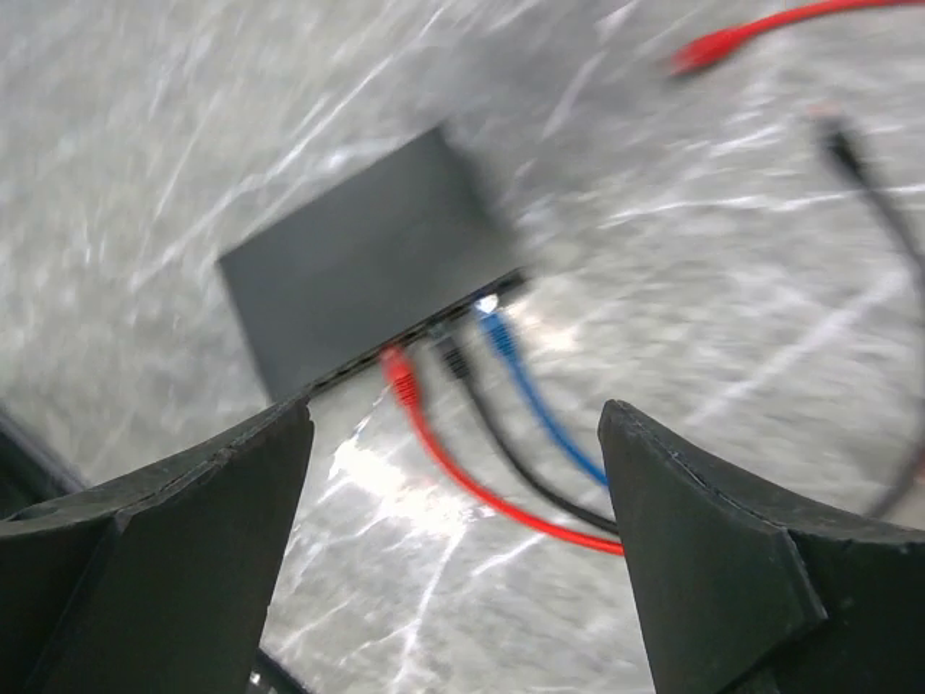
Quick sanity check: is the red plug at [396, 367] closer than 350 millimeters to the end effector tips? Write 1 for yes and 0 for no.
1

